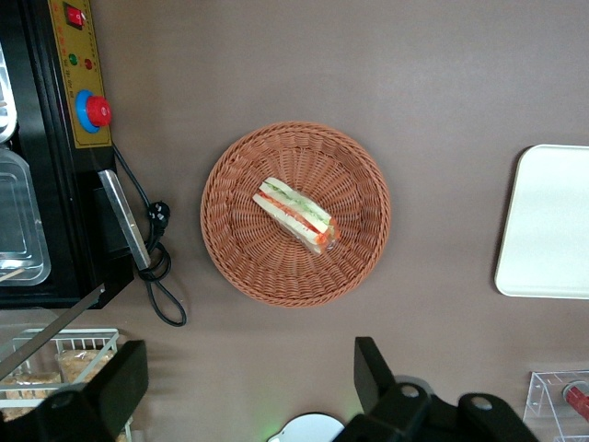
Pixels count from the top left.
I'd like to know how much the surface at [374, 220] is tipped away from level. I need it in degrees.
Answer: Around 57 degrees.
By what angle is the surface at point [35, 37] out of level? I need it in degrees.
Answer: Around 31 degrees.
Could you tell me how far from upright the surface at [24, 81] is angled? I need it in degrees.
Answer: Around 89 degrees.
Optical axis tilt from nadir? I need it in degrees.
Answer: Around 14 degrees.
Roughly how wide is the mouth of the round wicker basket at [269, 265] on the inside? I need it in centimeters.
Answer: Around 28 centimeters.
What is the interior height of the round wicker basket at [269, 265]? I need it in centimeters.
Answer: Around 4 centimeters.
